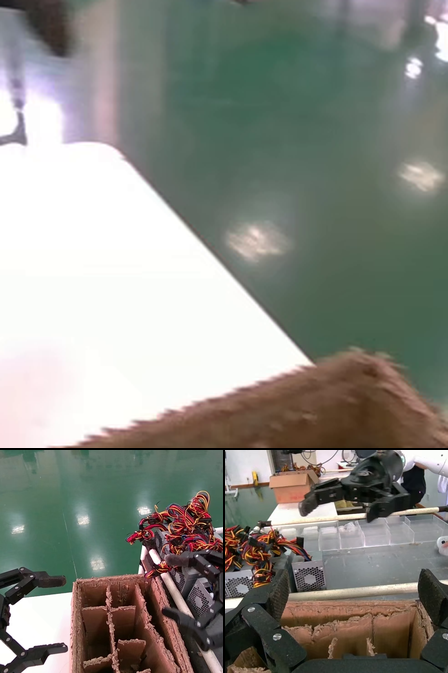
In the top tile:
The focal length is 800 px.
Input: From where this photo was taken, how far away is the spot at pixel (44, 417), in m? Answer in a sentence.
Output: The estimated depth of the spot at pixel (44, 417) from the camera is 0.808 m.
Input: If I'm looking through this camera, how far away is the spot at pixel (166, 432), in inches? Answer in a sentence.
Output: Measured from the camera, the spot at pixel (166, 432) is 17.3 in away.
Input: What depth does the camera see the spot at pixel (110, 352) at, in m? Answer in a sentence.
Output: The distance from the camera to the spot at pixel (110, 352) is 0.890 m.
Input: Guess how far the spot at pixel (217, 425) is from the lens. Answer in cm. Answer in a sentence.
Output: The spot at pixel (217, 425) is at a depth of 45.3 cm.
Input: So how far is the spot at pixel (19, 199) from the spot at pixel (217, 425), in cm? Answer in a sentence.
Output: The real-world distance between the spot at pixel (19, 199) and the spot at pixel (217, 425) is approximately 76.3 cm.
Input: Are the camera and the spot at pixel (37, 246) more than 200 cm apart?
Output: no
